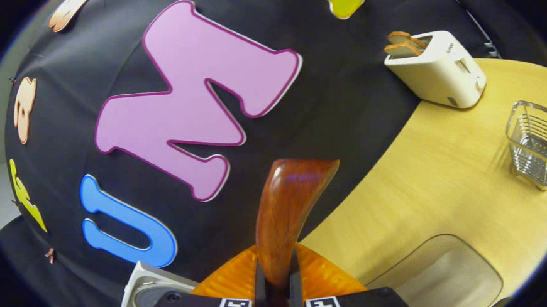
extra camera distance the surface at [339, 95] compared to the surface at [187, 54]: 11.2 cm
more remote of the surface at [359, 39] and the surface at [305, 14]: the surface at [359, 39]
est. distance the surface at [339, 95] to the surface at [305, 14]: 20.4 cm
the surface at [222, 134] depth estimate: 33.6 cm
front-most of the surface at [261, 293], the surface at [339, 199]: the surface at [261, 293]
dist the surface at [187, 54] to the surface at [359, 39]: 35.3 cm
